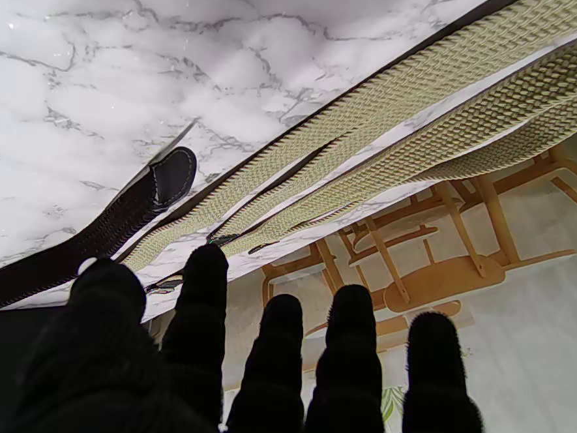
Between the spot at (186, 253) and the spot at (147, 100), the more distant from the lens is the spot at (186, 253).
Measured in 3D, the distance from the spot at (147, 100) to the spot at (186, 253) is 0.26 m.
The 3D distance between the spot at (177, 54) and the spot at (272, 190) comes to 0.16 m.
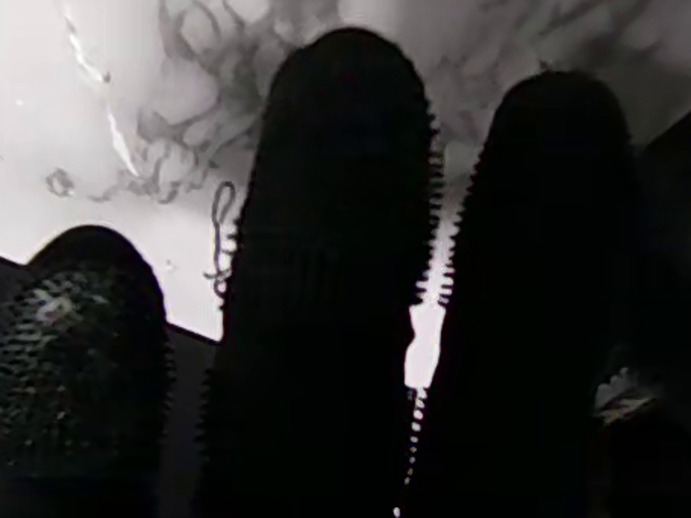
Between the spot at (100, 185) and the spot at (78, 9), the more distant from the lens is the spot at (100, 185).
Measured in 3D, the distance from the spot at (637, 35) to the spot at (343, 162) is 0.05 m.
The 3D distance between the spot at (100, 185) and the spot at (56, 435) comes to 0.07 m.
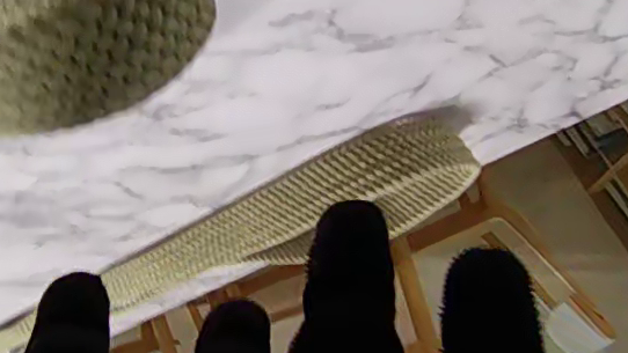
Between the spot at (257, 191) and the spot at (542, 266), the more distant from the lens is the spot at (542, 266).
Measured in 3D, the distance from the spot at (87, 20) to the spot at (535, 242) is 0.61 m.
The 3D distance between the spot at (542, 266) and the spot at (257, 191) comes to 0.41 m.
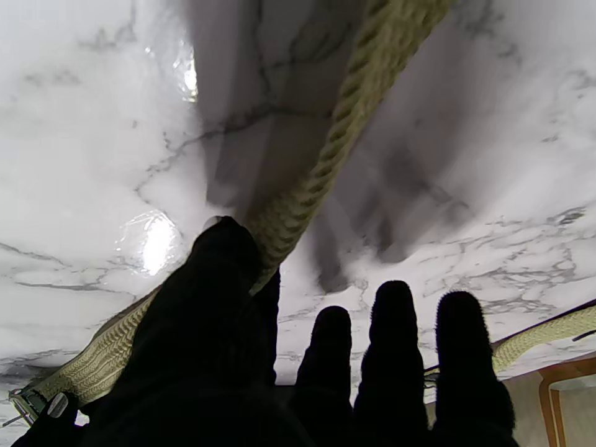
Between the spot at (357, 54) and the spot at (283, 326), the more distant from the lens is the spot at (283, 326).
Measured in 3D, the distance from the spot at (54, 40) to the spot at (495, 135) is 0.12 m.
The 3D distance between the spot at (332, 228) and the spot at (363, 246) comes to 0.02 m.
